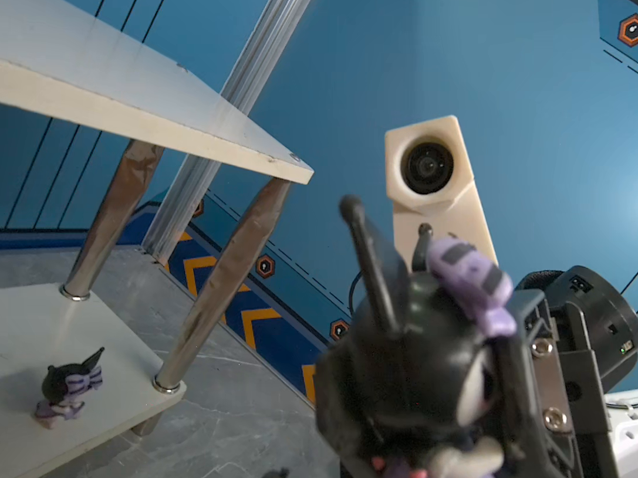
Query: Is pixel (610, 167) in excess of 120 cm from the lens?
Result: No.
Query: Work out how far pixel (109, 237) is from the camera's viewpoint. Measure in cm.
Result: Close to 52 cm.
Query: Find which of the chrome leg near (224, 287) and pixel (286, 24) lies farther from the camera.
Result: Pixel (286, 24) is further away.
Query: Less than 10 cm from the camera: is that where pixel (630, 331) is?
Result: No.
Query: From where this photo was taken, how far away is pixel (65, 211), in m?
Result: 0.72 m from the camera.
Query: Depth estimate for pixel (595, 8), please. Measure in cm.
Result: Roughly 58 cm from the viewpoint.
